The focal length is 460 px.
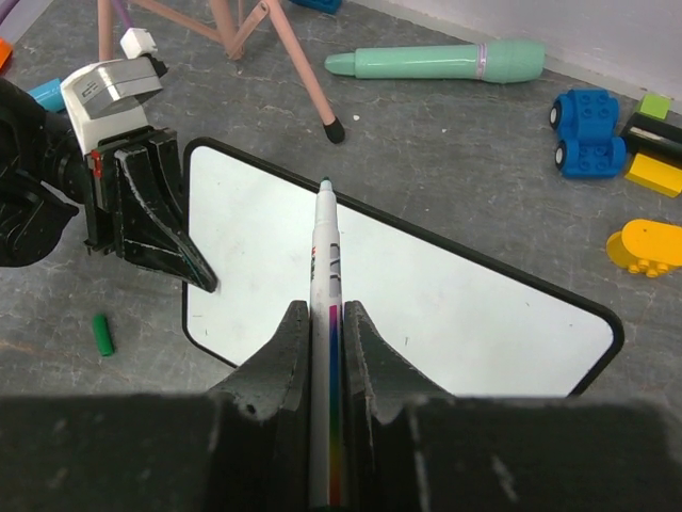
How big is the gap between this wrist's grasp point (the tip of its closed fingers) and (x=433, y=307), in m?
0.171

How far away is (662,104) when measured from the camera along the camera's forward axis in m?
0.467

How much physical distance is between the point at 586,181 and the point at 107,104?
0.440m

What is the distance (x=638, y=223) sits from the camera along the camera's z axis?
1.383 feet

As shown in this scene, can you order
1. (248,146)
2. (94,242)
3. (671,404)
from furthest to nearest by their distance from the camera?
(248,146) > (671,404) > (94,242)

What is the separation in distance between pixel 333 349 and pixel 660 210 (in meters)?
0.480

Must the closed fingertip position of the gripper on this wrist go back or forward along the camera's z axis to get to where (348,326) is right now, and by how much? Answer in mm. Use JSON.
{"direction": "back", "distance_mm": 31}

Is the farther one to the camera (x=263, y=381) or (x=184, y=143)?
(x=184, y=143)

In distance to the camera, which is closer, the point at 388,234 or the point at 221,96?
the point at 388,234

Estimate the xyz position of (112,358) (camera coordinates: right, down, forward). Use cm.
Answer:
(-22.8, 10.2, 45.2)

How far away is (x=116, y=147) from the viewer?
0.317 metres

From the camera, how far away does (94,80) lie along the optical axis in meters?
0.285

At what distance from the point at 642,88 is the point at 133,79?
1.667ft

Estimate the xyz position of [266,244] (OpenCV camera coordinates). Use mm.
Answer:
(-55, -8, 338)

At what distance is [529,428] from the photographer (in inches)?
1.30

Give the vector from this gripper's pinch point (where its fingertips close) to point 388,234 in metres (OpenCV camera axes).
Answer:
(0.033, -0.032, 0.145)

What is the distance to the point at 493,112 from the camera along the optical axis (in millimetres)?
506

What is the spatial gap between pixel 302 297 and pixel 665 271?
1.085ft

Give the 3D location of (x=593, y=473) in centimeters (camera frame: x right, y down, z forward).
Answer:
(1.7, 1.5, 3.1)

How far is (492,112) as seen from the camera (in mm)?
507

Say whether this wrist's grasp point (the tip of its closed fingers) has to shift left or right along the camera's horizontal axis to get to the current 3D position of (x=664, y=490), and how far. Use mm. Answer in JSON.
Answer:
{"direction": "right", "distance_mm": 25}

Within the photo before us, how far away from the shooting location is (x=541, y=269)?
447 millimetres

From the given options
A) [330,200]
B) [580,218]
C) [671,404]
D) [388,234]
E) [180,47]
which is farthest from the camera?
[180,47]

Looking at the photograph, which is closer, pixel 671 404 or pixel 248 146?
pixel 671 404

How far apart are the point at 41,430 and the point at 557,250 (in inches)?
18.91

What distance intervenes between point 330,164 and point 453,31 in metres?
0.226

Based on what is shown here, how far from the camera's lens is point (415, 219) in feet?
1.553
